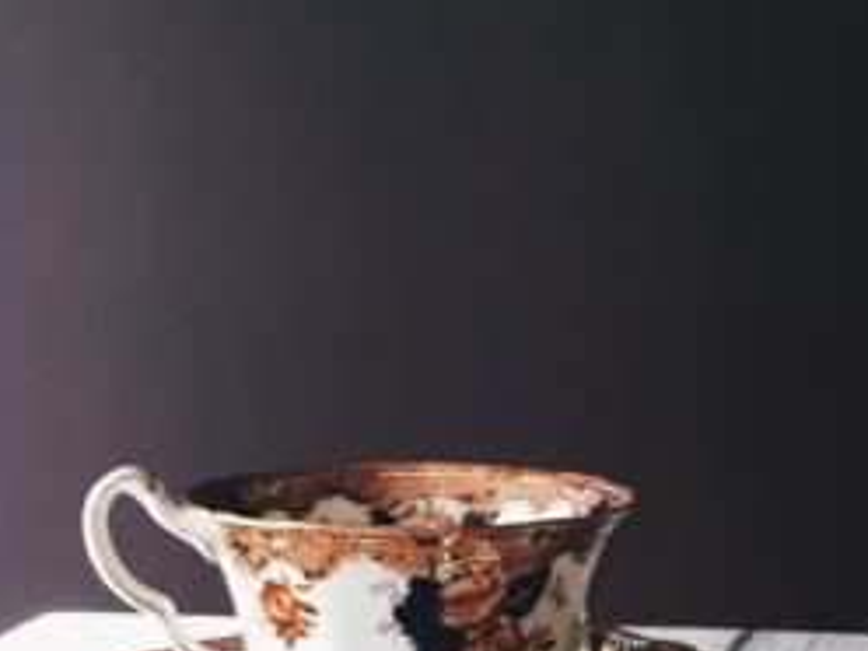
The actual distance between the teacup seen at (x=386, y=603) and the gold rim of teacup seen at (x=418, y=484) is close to 0.078 m.
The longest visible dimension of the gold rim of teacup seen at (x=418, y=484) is 0.089 m.
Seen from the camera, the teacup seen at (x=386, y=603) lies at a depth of 0.621 m.
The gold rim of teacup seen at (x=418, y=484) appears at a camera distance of 0.694 m.
